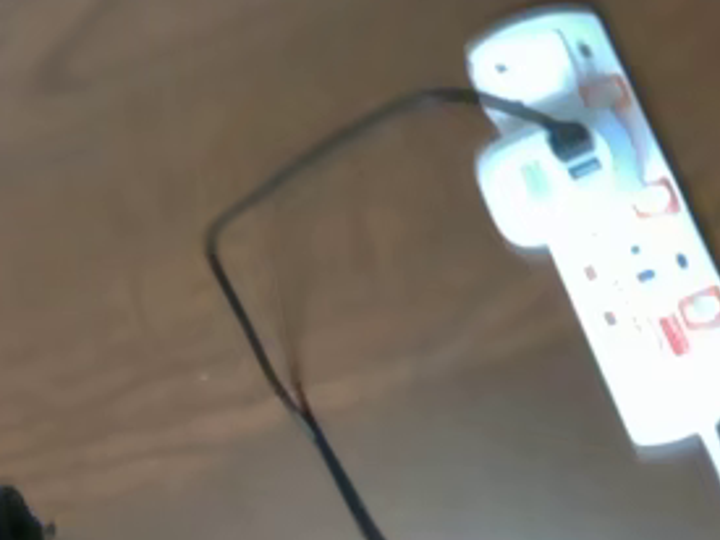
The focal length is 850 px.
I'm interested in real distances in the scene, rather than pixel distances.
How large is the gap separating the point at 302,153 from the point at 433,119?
7.5cm

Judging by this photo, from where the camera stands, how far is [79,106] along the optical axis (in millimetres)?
514

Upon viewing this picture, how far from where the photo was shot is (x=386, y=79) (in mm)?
452

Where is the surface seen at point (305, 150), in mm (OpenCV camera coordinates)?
(-29, -65, 465)

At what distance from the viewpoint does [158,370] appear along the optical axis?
19.08 inches

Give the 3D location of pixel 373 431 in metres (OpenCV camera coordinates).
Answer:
(0.008, 0.082, 0.442)

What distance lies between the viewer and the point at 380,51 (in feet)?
1.489

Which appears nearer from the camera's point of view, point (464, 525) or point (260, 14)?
point (464, 525)

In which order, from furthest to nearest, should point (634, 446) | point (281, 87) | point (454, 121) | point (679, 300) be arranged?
point (281, 87) → point (454, 121) → point (634, 446) → point (679, 300)

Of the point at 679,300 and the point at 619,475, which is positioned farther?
the point at 619,475

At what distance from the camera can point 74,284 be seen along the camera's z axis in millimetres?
506

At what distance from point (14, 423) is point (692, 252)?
0.387m

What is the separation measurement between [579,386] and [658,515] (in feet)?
0.225

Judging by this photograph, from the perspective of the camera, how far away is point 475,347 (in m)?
0.427

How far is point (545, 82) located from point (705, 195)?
0.094m

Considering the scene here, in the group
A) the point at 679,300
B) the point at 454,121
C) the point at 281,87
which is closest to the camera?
the point at 679,300

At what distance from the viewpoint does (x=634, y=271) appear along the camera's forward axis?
14.82 inches

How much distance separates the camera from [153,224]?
49.2 centimetres

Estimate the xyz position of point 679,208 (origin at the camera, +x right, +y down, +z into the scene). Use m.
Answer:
(0.148, -0.028, 0.381)

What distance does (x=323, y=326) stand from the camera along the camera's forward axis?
45.4cm

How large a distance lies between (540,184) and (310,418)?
17.8 centimetres

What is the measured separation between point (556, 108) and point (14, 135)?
1.082 ft

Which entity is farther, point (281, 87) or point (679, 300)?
point (281, 87)
